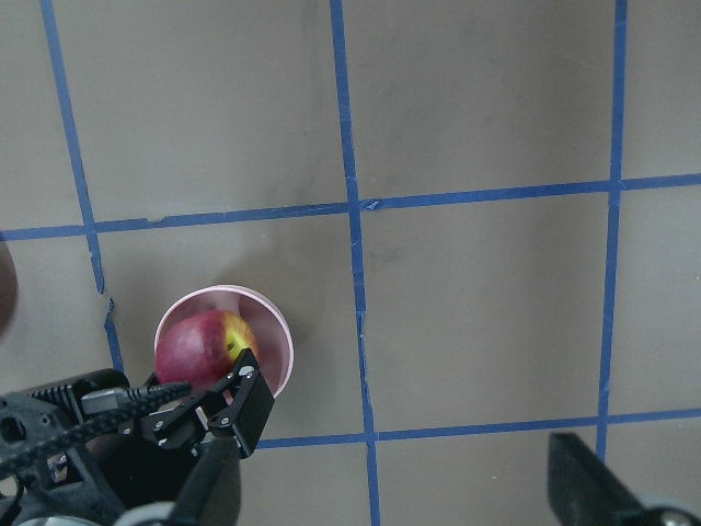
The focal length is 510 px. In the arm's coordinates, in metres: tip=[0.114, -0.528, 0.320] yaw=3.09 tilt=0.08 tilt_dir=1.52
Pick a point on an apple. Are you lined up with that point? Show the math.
Apple: pixel (200, 347)
Going straight down, the gripper lands at: (367, 263)
Error right in the picture ≈ -0.131 m
Error up in the picture ≈ -0.045 m
Picture right, in the arm's axes = (cos(yaw), sin(yaw)) = (cos(3.09), sin(3.09)) = (-0.999, 0.052)
Picture up, in the arm's axes = (-sin(yaw), cos(yaw)) = (-0.052, -0.999)
Move = error right · picture right + error up · picture up = -0.131 · (-0.999, 0.052) + (-0.045) · (-0.052, -0.999) = (0.133, 0.038) m
New position = tip + move = (0.114, -0.528) + (0.133, 0.038) = (0.247, -0.490) m
Distance to move = √(0.133² + 0.038²) = 0.138 m
Lined up (within 0.02 m)? 0.138 ≥ 0.02, so no
